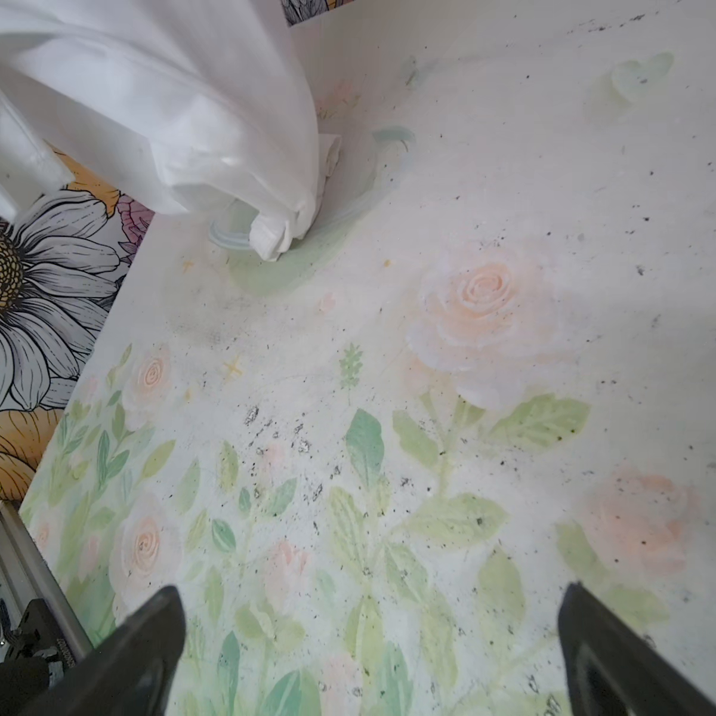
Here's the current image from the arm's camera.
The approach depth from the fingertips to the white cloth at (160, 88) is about 23.4 cm.
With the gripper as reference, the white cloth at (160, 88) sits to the left.
